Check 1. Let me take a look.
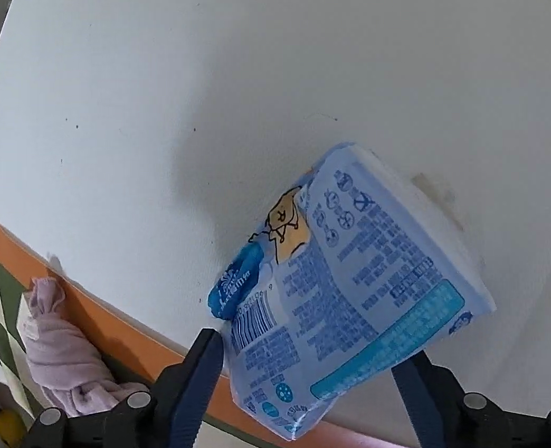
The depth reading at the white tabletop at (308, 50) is 10 centimeters.
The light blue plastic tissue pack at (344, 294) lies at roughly 8 centimeters from the camera.
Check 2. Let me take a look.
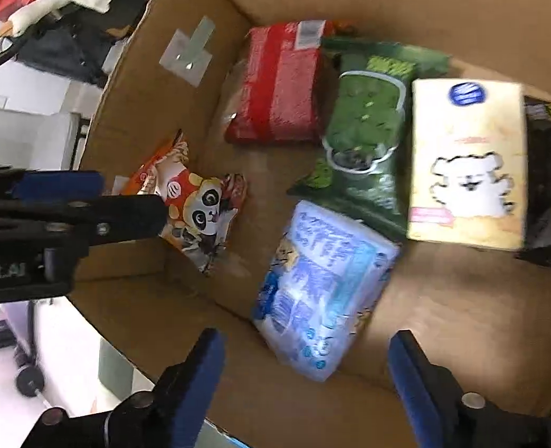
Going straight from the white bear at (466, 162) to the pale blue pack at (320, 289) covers 10 centimeters.
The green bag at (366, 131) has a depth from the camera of 16 centimeters.
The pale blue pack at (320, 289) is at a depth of 17 centimeters.
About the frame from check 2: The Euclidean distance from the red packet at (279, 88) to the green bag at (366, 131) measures 7 centimeters.
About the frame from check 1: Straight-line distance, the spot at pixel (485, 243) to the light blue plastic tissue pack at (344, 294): 6 centimeters.
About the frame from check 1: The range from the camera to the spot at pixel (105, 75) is 13 centimeters.
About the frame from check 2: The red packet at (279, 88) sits 20 centimeters from the camera.
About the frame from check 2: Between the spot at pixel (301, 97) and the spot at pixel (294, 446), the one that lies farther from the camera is the spot at pixel (301, 97).
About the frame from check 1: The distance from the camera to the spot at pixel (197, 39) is 11 centimeters.
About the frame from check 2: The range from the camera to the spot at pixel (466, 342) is 17 centimeters.
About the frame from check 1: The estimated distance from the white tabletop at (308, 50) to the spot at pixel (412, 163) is 5 centimeters.
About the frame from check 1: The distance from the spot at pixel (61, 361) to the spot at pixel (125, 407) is 10 centimeters.
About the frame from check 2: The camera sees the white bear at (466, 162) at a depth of 14 centimeters.
